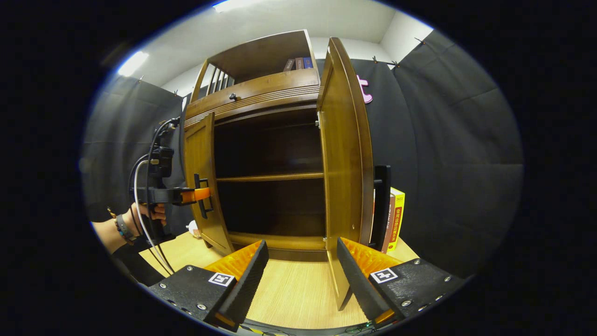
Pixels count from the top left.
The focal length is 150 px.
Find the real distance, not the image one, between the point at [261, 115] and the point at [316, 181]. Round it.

About 44 cm

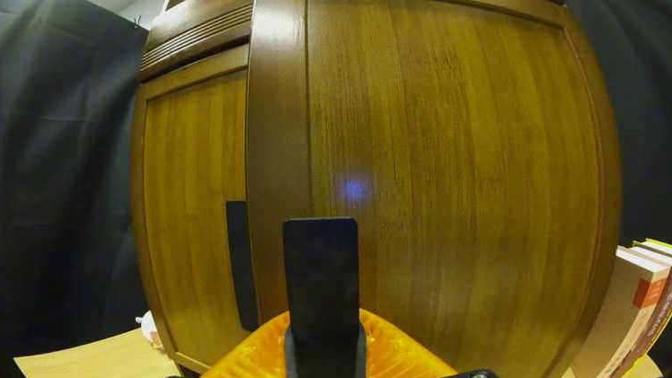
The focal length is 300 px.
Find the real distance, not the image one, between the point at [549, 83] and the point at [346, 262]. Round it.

About 21 cm

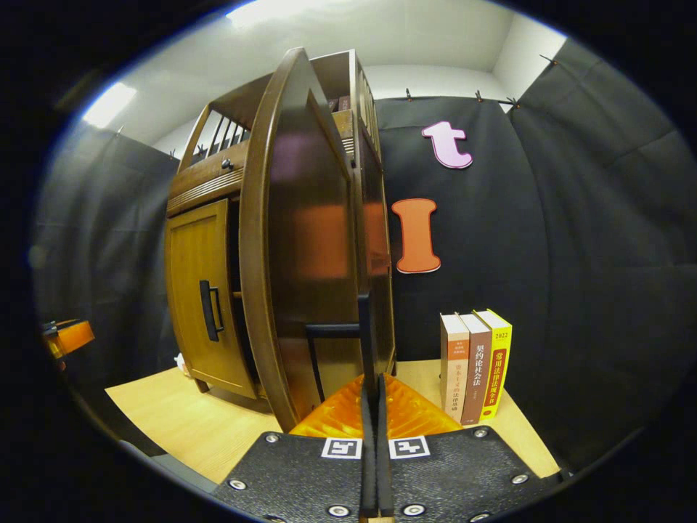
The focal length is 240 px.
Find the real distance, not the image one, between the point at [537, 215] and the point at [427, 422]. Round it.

About 94 cm

